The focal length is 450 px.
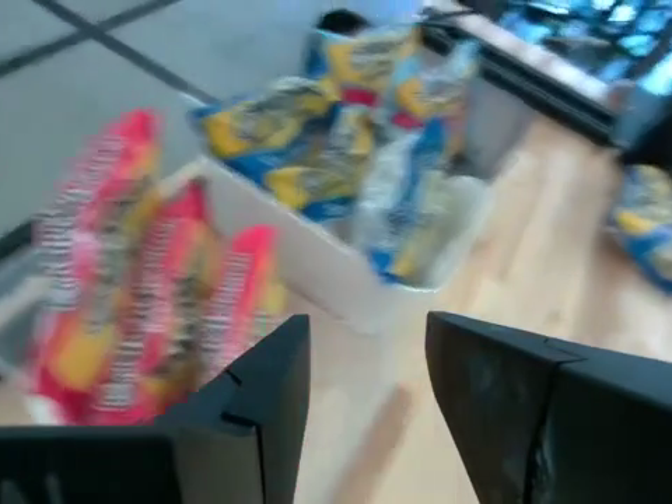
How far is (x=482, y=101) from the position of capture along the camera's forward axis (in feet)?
1.989

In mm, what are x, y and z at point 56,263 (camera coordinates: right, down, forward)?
(-109, 5, 174)

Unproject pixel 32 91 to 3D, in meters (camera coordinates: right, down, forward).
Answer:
(-1.015, -0.536, 1.484)

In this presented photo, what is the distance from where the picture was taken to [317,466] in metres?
0.287

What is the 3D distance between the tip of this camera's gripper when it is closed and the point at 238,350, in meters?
0.112

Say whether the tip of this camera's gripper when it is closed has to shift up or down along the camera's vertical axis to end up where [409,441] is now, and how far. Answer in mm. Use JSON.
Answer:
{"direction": "down", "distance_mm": 111}

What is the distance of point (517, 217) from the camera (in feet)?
1.599

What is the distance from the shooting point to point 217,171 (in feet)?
1.028

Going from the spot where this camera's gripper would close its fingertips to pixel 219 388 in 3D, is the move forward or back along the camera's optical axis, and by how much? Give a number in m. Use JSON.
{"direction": "back", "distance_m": 0.042}

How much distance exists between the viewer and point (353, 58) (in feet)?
1.357

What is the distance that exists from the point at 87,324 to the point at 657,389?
0.180m

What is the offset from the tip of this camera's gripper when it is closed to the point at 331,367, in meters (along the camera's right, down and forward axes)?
(-0.012, 0.064, 0.221)

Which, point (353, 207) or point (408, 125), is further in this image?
point (408, 125)

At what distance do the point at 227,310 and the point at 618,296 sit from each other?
1.353ft

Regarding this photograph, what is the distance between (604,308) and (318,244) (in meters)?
0.306

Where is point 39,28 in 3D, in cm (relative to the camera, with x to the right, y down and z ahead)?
(-111.9, -84.2, 167.6)

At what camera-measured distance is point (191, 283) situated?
0.728 ft

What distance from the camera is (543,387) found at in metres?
0.063

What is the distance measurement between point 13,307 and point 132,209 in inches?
5.20

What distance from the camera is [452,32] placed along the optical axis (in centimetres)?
67.0

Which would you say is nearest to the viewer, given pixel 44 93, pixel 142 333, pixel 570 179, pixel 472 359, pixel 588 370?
pixel 588 370

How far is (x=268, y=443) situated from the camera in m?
0.061

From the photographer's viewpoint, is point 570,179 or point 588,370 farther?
point 570,179

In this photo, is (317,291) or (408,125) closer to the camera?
(317,291)

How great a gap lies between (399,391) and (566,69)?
0.635m

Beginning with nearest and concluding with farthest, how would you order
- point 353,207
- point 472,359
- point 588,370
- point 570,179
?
point 588,370
point 472,359
point 353,207
point 570,179

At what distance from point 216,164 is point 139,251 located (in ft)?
0.367
